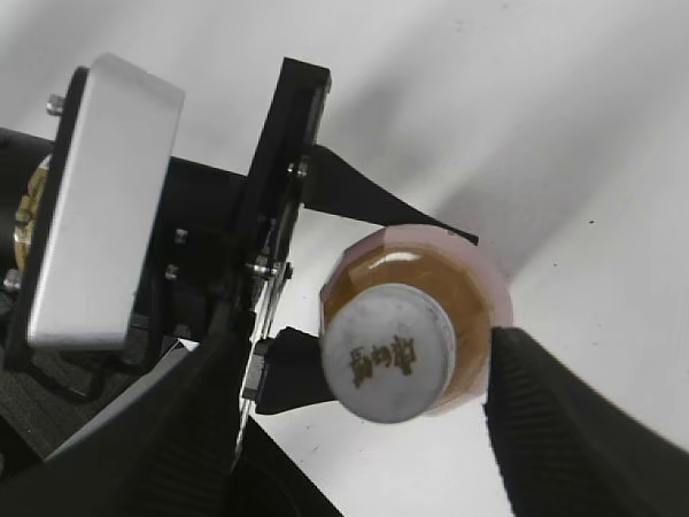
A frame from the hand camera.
**Question:** Work out how far the gripper fingertips are from the cap at pixel x=388, y=354. Measure in cm. No need to be exact. Say it as you would aloud.
**Answer:** One centimetre.

